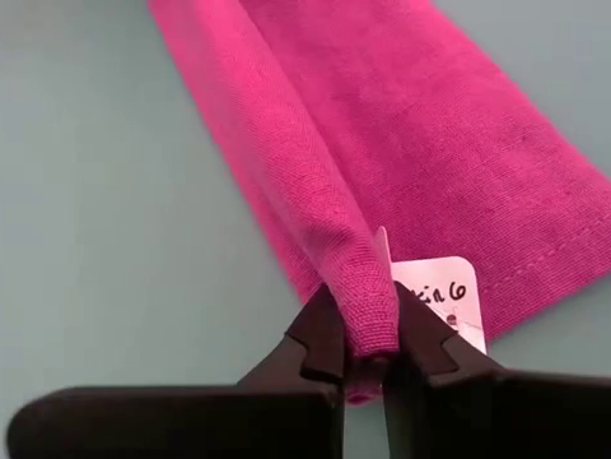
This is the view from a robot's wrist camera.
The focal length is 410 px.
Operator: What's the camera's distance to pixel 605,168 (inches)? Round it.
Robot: 5 in.
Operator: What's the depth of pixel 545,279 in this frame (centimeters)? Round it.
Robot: 13 cm.
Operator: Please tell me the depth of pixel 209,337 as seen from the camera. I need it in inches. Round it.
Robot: 6 in.
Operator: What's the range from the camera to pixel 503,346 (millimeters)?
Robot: 128 mm.
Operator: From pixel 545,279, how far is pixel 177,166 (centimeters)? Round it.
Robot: 14 cm.
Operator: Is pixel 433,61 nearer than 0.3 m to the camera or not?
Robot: Yes.
